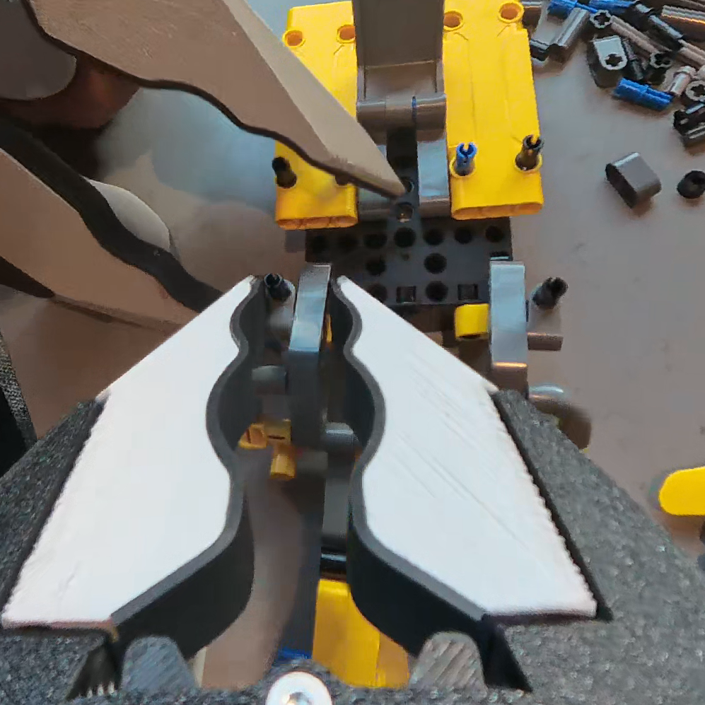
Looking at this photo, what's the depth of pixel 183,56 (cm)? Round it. around 12 centimetres
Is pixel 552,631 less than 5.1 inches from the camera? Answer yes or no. yes
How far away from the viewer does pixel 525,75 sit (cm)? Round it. around 16 centimetres
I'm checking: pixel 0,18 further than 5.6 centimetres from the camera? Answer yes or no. yes
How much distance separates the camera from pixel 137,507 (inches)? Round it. around 3 inches
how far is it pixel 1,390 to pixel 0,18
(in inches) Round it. around 11 inches
